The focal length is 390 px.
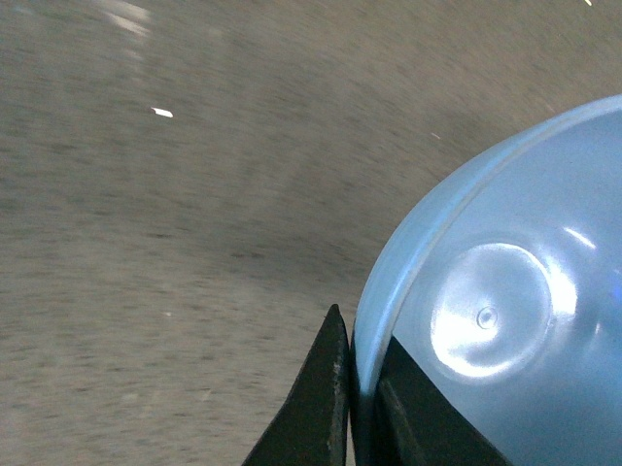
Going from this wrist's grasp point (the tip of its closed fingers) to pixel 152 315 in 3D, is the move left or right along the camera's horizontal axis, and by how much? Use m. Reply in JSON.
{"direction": "left", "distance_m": 0.101}

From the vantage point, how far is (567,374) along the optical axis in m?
0.15

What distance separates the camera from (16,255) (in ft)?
0.68

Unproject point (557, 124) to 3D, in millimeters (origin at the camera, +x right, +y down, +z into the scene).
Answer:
(47, -22, 74)

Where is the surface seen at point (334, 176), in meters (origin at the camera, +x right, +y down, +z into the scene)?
(0.018, -0.048, 0.296)

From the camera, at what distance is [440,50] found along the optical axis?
14.74 inches

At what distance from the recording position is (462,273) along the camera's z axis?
0.463 feet

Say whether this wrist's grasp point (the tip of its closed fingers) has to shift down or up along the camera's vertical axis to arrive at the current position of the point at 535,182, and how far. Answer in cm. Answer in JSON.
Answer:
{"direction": "up", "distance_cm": 3.9}

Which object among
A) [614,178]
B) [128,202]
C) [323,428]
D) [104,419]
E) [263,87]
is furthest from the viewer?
[263,87]

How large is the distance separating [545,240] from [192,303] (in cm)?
18.8

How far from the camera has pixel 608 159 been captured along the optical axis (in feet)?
0.37

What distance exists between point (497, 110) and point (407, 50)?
0.11 meters

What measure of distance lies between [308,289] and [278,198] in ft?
0.22

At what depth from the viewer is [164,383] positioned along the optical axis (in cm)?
21.9

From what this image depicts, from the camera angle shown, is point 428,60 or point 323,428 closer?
point 323,428

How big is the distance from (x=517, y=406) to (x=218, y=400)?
158 millimetres

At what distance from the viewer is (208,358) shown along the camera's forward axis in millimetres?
230

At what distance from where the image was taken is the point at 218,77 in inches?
11.02

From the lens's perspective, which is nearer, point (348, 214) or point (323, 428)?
point (323, 428)

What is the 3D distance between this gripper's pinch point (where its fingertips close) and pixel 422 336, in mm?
49

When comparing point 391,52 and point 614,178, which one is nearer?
point 614,178

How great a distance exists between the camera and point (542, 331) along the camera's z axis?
0.499ft

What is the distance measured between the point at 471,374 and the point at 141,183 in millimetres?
210

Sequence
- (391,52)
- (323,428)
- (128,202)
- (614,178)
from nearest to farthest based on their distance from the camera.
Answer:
1. (323,428)
2. (614,178)
3. (128,202)
4. (391,52)

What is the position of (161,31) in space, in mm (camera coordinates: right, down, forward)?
(-105, -147, 272)

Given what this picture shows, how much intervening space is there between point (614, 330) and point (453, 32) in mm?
346

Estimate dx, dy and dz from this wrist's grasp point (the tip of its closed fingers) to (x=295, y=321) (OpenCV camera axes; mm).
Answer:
(-18, 33, 153)
